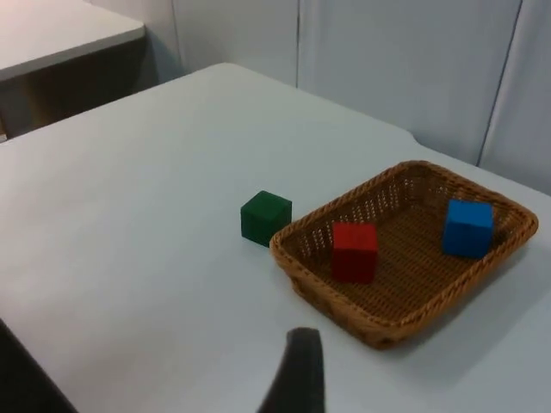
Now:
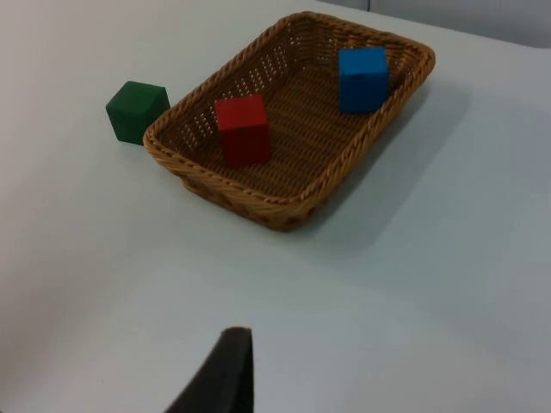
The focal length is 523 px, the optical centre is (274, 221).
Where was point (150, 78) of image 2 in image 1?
[276, 190]
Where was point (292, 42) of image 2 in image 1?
[406, 183]
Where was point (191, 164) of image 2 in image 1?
[307, 272]
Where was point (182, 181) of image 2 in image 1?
[292, 284]
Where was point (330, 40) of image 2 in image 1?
[440, 188]
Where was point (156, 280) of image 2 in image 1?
[256, 367]
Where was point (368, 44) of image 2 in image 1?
[476, 198]
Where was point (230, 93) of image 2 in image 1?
[346, 217]
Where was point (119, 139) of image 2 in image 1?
[244, 236]
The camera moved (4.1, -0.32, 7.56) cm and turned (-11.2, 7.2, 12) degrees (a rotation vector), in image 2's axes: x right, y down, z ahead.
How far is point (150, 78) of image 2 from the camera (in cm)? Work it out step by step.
In image 1: (276, 190)
Lens distortion: small
With the camera's turn undone = (276, 190) rotated by (11.2, -7.2, -12) degrees = (191, 92)
Parallax in x = 191 - 150 = 41 px
Pixels from centre = 191 - 274 = -83 px
Depth = (focal length * move right - pixels from centre * move ahead) / parallax = (523 * 4.1 - (-83) * 7.56) / 41 = (2144.3 - (-627.48)) / 41 = 2771.78 / 41 = 67.6 cm
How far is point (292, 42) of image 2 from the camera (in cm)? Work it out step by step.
In image 1: (406, 183)
Lens distortion: small
With the camera's turn undone = (406, 183) rotated by (11.2, -7.2, -12) degrees = (320, 59)
Parallax in x = 320 - 292 = 28 px
Pixels from centre = 320 - 274 = 46 px
Depth = (focal length * move right - pixels from centre * move ahead) / parallax = (523 * 4.1 - 46 * 7.56) / 28 = (2144.3 - 347.76) / 28 = 1796.54 / 28 = 64.2 cm
